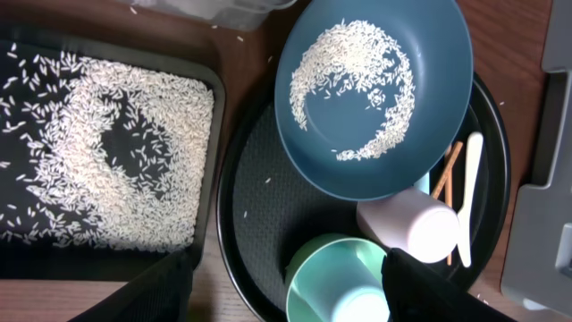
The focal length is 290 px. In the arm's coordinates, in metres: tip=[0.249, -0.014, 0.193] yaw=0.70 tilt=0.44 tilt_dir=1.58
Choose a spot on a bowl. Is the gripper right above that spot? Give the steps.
Bowl: at (362, 153)
Where the gripper would land: (231, 173)
Offset right in the image ~ 0.138 m
Offset up in the image ~ 0.017 m
Image right, in the arm's axes = (cos(yaw), sin(yaw)) = (cos(0.70), sin(0.70)) = (0.765, 0.644)
Image up, in the arm's axes = (-sin(yaw), cos(yaw)) = (-0.644, 0.765)
Move = offset right * image right + offset up * image up = 0.138 * (0.765, 0.644) + 0.017 * (-0.644, 0.765) = (0.095, 0.102) m
Goal = tip + move = (0.249, -0.014) + (0.095, 0.102) = (0.344, 0.088) m
Length of the move = sqrt(0.095**2 + 0.102**2) = 0.139 m
Lined up (within 0.02 m)? 0.139 >= 0.02, so no
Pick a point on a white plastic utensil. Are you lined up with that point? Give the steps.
White plastic utensil: at (475, 138)
Where the gripper would land: (231, 173)
Offset right in the image ~ 0.292 m
Offset up in the image ~ 0.033 m
Image right, in the arm's axes = (cos(yaw), sin(yaw)) = (cos(0.70), sin(0.70)) = (0.765, 0.644)
Image up, in the arm's axes = (-sin(yaw), cos(yaw)) = (-0.644, 0.765)
Move = offset right * image right + offset up * image up = 0.292 * (0.765, 0.644) + 0.033 * (-0.644, 0.765) = (0.202, 0.213) m
Goal = tip + move = (0.249, -0.014) + (0.202, 0.213) = (0.451, 0.199) m
Length of the move = sqrt(0.202**2 + 0.213**2) = 0.294 m
Lined up (within 0.02 m)? 0.294 >= 0.02, so no
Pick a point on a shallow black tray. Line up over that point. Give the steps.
Shallow black tray: at (292, 213)
Where the gripper would land: (231, 173)
Offset right in the image ~ 0.064 m
Offset up in the image ~ -0.046 m
Image right, in the arm's axes = (cos(yaw), sin(yaw)) = (cos(0.70), sin(0.70)) = (0.765, 0.644)
Image up, in the arm's axes = (-sin(yaw), cos(yaw)) = (-0.644, 0.765)
Move = offset right * image right + offset up * image up = 0.064 * (0.765, 0.644) + (-0.046) * (-0.644, 0.765) = (0.079, 0.006) m
Goal = tip + move = (0.249, -0.014) + (0.079, 0.006) = (0.328, -0.008) m
Length of the move = sqrt(0.079**2 + 0.006**2) = 0.079 m
Lined up already (within 0.02 m)? 0.079 >= 0.02, so no
